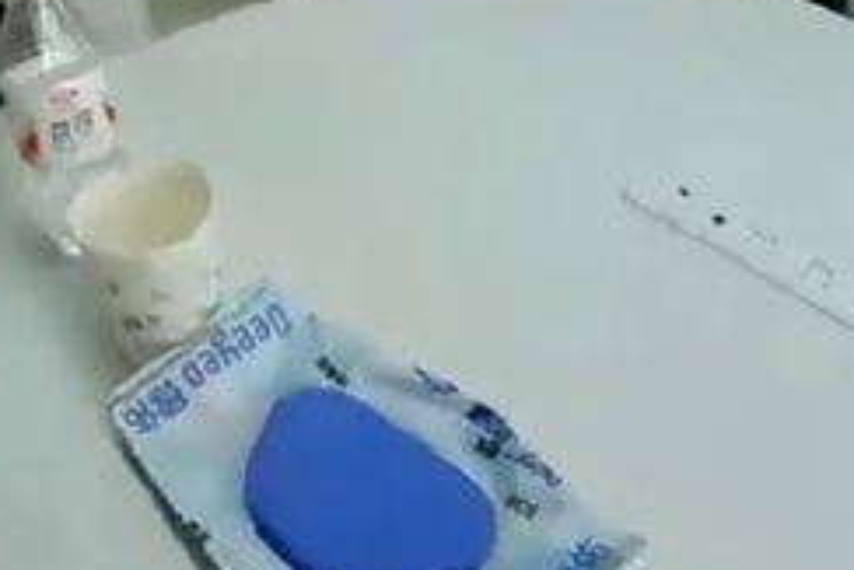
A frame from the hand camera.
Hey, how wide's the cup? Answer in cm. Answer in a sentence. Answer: I'd put it at 5.2 cm.
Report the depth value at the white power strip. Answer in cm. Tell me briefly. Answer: Estimated at 40.9 cm.
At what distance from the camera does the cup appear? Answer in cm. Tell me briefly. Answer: Around 30.6 cm.
